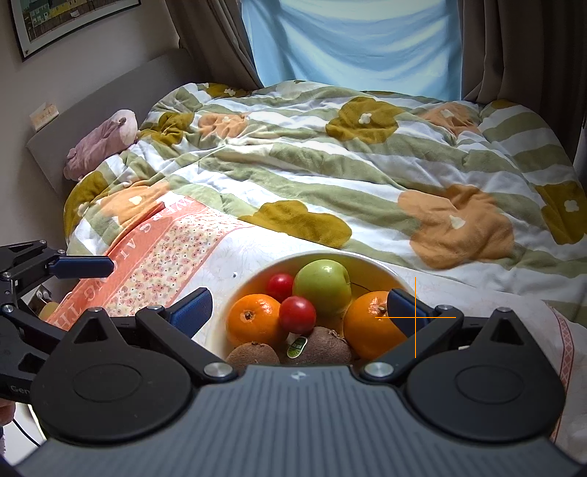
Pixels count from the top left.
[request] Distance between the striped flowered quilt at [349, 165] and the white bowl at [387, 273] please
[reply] 52.9 centimeters
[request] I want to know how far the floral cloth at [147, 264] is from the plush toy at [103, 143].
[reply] 91.0 centimeters
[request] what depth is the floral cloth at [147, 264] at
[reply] 37.1 centimeters
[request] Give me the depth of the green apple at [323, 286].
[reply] 23.5 centimeters
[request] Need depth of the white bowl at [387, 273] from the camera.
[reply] 24.9 centimeters
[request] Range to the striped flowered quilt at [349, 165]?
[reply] 73.1 centimeters
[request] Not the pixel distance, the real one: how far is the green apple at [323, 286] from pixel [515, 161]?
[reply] 82.2 centimeters
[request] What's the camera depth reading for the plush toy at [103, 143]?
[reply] 91.8 centimeters
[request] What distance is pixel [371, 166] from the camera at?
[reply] 71.9 centimeters
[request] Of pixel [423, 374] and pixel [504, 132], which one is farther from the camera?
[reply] pixel [504, 132]
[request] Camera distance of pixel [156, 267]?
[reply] 36.3 centimeters
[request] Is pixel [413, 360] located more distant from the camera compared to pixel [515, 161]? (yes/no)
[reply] no
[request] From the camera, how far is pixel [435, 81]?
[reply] 108.3 centimeters
